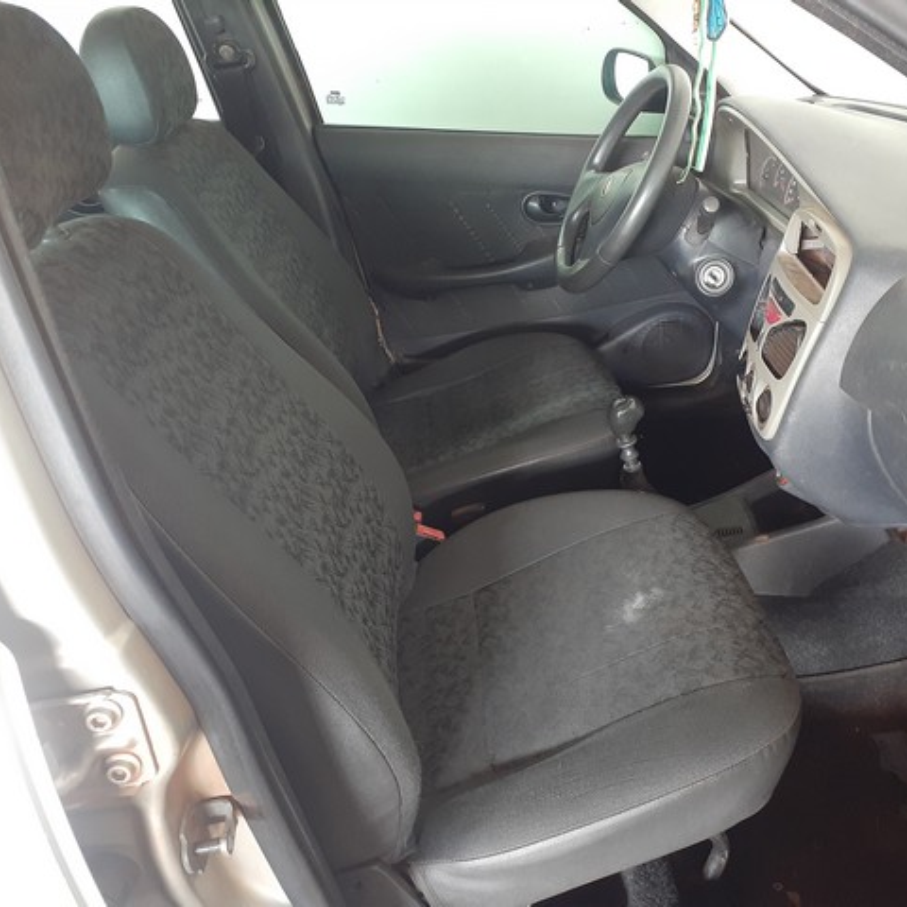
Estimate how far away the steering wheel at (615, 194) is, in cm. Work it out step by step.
Edge pixels: (679, 66), (567, 291)
True span ≈ 40.0 cm
Span in pixels = √((679 − 567)² + (291 − 66)²) = 251 px
Focal length ≈ 940 px
Depth = focal length × true span / span in pixels = 940 × 40.0 / 251 = 149.8 cm
